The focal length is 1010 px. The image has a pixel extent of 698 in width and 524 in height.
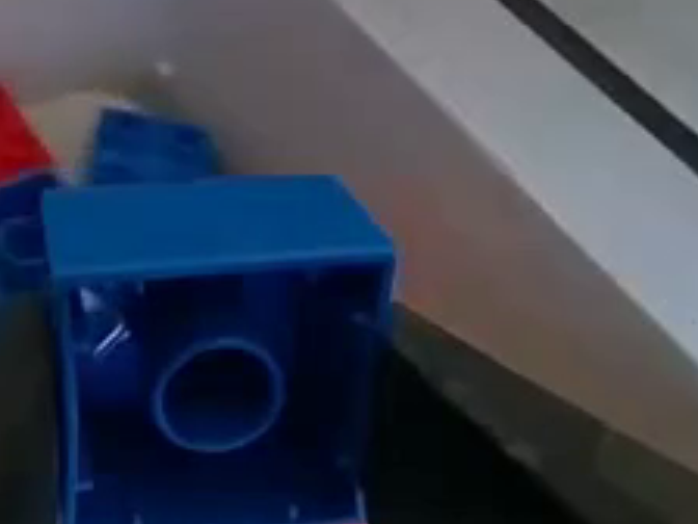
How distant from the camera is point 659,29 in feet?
5.99

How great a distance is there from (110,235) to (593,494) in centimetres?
4.6

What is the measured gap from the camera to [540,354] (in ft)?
0.73

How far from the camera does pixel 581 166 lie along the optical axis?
1591 millimetres

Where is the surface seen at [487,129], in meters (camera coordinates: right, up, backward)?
(0.194, 0.198, -1.574)

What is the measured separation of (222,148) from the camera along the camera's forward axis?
272 mm

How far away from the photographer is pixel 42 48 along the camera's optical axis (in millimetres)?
254

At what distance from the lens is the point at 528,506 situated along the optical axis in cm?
7.2

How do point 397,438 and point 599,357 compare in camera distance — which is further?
point 599,357

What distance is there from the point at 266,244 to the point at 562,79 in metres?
1.65

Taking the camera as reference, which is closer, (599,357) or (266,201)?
(266,201)

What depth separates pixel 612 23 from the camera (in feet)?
5.88

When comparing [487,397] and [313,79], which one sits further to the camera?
[313,79]

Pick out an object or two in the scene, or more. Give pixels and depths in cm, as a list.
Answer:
- blue square block [210,360]: 10.3 cm

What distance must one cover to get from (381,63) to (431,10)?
1509 mm

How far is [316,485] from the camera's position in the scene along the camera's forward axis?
10.6 centimetres

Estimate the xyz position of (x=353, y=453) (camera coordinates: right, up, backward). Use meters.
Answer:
(0.000, -0.018, -0.103)

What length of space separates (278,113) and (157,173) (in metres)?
0.03
